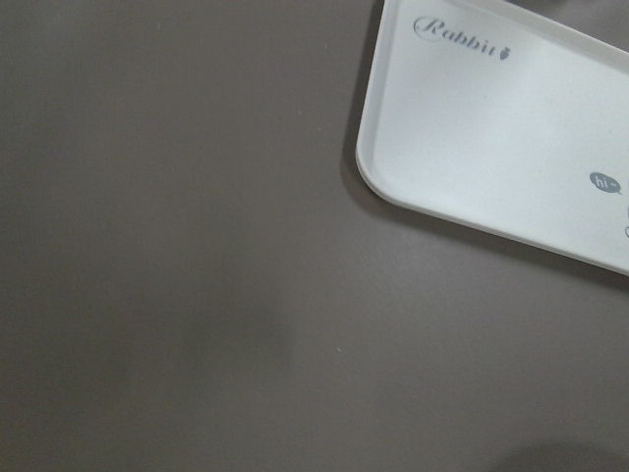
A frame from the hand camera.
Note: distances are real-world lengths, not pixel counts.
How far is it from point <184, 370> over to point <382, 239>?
Measured point to point, point <184, 370> and point <382, 239> are 14.1 cm apart.

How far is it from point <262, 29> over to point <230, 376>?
Measured point to point, point <262, 29> and point <230, 376> are 24.1 cm apart.

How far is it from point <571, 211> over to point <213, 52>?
Measured point to point, point <571, 211> and point <213, 52> are 28.2 cm apart.

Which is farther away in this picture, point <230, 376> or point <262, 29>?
Of point <230, 376> and point <262, 29>, the more distant from the viewpoint is point <262, 29>.

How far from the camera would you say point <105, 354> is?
Relative to the camera, point <105, 354> sits at a depth of 22.9 cm.

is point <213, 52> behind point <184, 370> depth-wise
Yes

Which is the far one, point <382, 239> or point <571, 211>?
Of point <382, 239> and point <571, 211>, the one with the larger depth is point <571, 211>.

